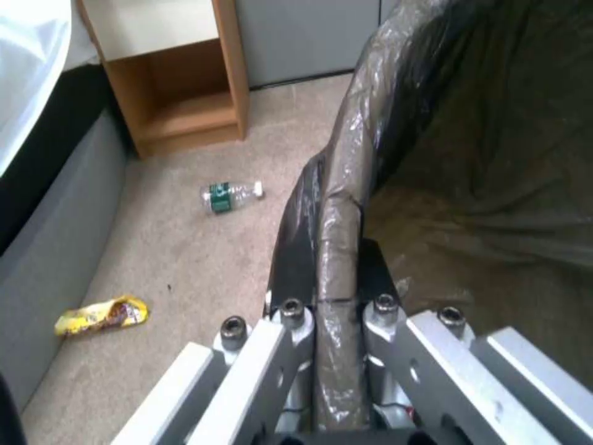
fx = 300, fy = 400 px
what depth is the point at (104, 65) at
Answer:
925 mm.
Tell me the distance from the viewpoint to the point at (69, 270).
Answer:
723 mm.
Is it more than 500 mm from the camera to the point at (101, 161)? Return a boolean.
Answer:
True
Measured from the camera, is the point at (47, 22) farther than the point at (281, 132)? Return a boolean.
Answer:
False
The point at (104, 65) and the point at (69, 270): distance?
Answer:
492 mm.
